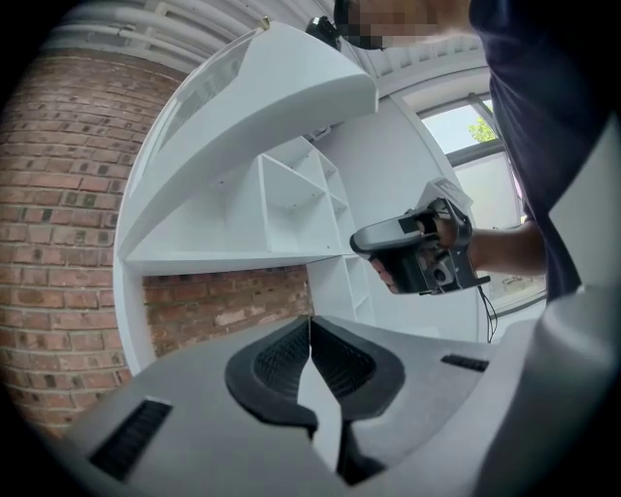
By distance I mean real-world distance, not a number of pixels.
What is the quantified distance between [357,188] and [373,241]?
1208 millimetres

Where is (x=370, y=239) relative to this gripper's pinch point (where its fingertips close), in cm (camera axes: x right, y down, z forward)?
(6.2, -6.4, 5.5)

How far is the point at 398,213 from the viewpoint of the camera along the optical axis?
1.013 metres

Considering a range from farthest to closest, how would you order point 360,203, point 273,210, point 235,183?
1. point 360,203
2. point 273,210
3. point 235,183

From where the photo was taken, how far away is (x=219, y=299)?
47.6cm

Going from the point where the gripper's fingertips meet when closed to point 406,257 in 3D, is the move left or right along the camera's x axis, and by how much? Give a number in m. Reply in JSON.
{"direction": "right", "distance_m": 0.115}

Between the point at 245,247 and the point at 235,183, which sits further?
the point at 235,183

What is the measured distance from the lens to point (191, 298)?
398 millimetres

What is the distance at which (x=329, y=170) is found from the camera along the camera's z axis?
975 mm

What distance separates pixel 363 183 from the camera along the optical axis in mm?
1171

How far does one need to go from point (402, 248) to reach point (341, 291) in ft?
1.806

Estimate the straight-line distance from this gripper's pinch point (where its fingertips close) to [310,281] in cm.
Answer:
68.0

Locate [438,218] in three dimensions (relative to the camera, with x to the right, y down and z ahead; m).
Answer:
(0.163, -0.038, 0.152)

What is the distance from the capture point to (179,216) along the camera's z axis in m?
0.359

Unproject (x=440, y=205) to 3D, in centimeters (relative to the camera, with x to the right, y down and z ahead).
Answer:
(16.7, -5.6, 15.0)

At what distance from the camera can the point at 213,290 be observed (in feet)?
1.534

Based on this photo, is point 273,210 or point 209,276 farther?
point 273,210

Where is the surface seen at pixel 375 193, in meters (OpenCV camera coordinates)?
(0.538, -0.455, 1.112)

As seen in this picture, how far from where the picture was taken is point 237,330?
495 millimetres

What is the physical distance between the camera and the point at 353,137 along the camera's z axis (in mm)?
1218

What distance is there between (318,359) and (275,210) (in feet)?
2.343

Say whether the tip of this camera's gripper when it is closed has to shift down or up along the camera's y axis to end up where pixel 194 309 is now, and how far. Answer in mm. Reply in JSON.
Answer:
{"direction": "down", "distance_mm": 149}

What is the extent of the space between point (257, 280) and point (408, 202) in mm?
1147

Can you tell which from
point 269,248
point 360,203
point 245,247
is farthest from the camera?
point 360,203

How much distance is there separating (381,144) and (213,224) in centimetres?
142.6

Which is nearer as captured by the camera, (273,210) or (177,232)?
(177,232)

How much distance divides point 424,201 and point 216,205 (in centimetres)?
59.8
